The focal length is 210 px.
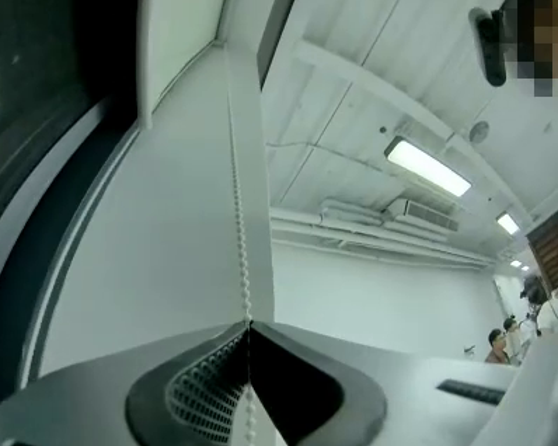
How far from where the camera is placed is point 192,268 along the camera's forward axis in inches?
8.95

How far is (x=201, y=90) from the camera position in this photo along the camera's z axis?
0.472 meters

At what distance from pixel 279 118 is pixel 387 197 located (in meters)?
1.633

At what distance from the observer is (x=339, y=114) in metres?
1.590

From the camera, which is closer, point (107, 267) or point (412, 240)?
point (107, 267)

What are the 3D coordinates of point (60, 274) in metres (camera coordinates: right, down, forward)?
(-0.215, 0.053, 0.143)

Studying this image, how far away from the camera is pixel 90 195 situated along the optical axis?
188 mm

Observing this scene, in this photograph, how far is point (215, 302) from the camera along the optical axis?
0.710 ft

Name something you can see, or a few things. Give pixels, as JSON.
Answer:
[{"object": "chain", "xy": [240, 227]}]

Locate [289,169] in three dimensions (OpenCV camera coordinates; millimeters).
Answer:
(107, -522, 2017)

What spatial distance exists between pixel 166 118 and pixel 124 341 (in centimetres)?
38.8

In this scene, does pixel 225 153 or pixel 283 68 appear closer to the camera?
pixel 225 153

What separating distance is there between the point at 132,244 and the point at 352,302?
2.614 metres

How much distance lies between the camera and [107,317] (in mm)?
157

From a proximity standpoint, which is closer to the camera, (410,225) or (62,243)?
(62,243)

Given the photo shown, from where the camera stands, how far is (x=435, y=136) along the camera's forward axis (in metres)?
1.752

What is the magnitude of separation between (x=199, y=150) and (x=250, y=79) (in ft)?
1.555

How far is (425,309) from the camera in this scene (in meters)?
2.856
